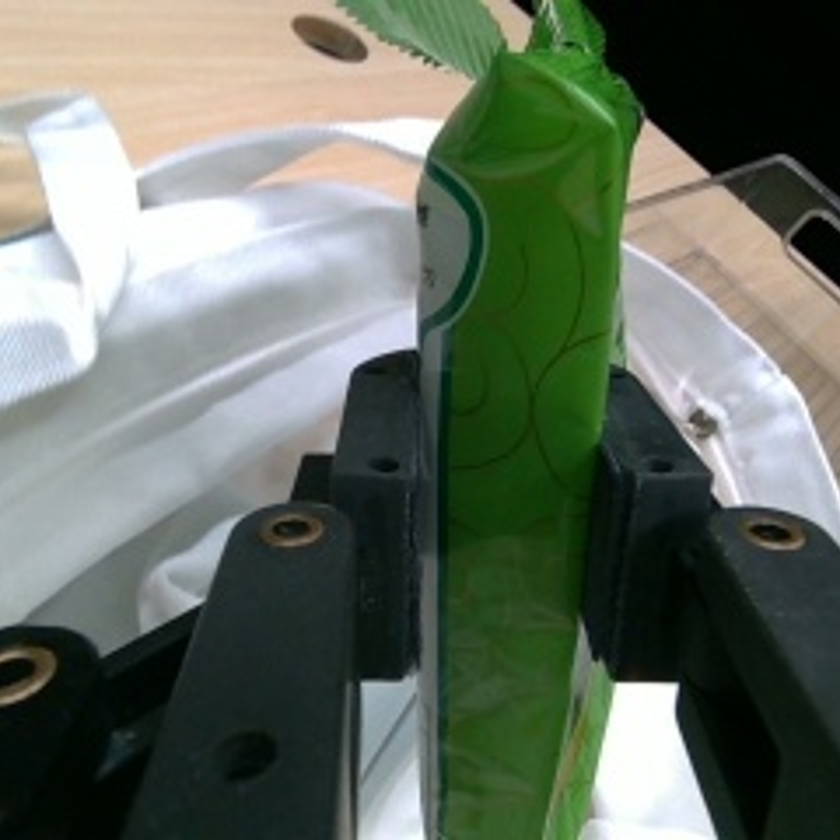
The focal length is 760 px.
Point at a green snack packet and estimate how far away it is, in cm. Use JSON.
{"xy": [523, 194], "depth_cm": 8.0}
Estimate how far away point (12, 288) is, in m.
0.126
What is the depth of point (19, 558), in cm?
15.8
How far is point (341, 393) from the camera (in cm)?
22.2
